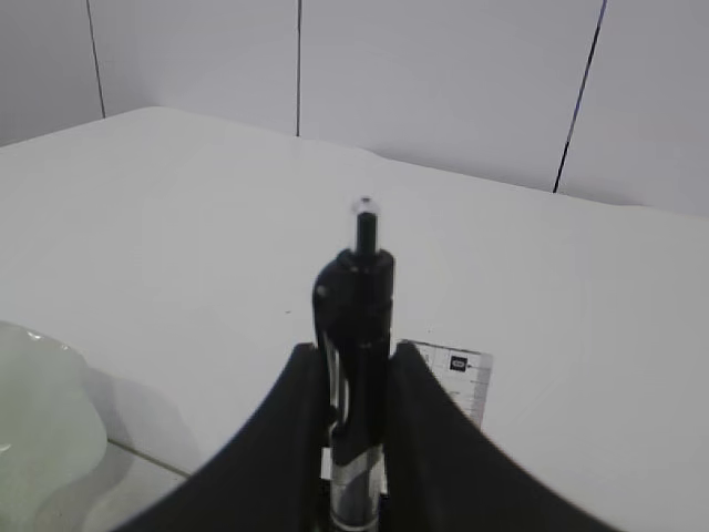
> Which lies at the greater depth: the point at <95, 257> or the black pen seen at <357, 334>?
the point at <95, 257>
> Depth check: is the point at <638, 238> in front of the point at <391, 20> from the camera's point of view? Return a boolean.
true
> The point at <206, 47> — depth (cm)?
87.7cm
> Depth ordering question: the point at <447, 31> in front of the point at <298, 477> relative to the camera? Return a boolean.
false
